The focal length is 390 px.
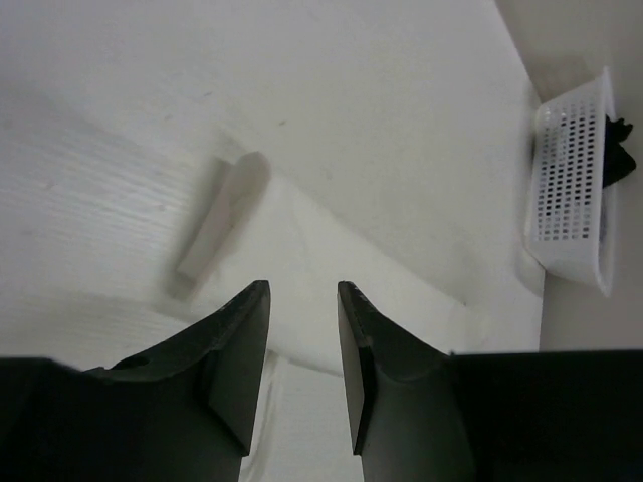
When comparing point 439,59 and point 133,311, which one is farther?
point 439,59

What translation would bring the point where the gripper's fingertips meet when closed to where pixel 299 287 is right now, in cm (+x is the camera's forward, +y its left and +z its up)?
(11.7, 0.5, -1.1)

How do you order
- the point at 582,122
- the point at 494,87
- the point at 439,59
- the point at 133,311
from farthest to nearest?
the point at 582,122 > the point at 494,87 > the point at 439,59 > the point at 133,311

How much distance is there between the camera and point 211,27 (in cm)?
21.4

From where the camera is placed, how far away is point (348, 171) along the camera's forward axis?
0.304 metres

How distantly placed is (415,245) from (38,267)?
0.309 meters

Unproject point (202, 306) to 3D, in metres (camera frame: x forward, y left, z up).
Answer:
(0.212, 0.060, -0.033)

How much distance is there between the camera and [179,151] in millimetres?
201

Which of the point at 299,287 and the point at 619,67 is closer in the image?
the point at 299,287

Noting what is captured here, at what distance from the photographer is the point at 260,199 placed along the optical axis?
24.1cm

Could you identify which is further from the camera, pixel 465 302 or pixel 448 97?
pixel 465 302

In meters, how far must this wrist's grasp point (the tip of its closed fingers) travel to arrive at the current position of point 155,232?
0.088

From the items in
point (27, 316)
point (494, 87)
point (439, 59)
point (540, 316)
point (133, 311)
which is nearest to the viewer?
point (27, 316)

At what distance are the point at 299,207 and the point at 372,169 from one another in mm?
93

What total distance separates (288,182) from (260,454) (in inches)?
6.83

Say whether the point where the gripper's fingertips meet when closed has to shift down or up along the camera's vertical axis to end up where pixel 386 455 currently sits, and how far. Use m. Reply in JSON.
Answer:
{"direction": "down", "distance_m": 0.020}

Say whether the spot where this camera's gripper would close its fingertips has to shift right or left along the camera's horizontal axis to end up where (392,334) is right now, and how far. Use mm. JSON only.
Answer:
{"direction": "right", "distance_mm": 23}

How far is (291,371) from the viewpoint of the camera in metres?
0.262

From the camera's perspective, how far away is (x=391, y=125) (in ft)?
1.146

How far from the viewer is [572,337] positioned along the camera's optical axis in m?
0.752

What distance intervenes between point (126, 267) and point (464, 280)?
39.8 cm

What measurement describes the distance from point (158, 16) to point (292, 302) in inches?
6.99

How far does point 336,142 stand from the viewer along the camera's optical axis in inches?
11.53

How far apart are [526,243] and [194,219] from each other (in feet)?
2.014

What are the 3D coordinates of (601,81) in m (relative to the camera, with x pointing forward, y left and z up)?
(0.618, -0.458, 0.263)

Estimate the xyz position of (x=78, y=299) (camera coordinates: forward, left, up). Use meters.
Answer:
(0.168, 0.102, -0.023)

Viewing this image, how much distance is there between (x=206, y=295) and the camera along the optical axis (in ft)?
0.702
